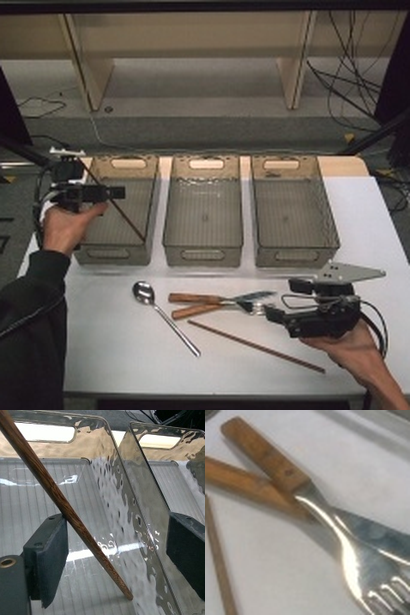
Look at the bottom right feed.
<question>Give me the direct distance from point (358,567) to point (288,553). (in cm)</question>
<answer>Somewhere around 4 cm.</answer>
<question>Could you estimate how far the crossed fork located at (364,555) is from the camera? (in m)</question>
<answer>Its depth is about 0.21 m.</answer>
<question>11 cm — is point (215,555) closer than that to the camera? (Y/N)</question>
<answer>N</answer>
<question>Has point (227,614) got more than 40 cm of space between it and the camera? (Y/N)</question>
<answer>N</answer>
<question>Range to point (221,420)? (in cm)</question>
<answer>31 cm, roughly.</answer>
